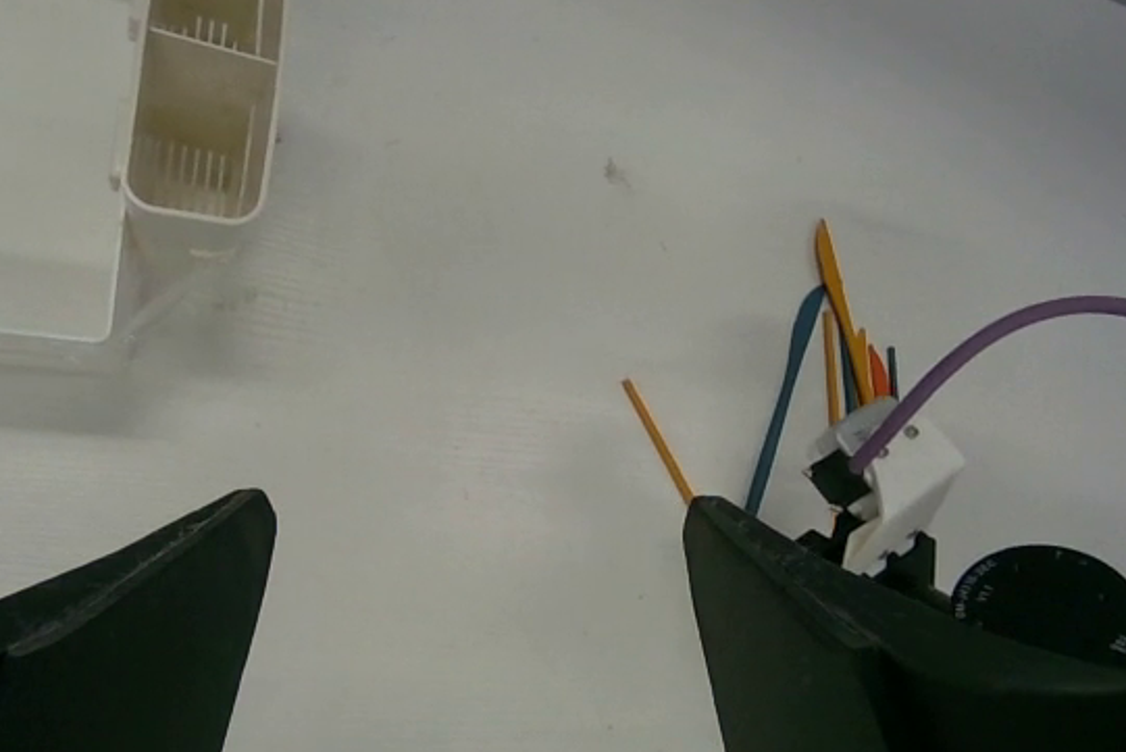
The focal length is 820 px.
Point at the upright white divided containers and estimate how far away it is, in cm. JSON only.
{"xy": [205, 101], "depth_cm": 30.9}
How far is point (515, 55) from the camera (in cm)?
46.1
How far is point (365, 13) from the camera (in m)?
0.43
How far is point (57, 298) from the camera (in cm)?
36.4
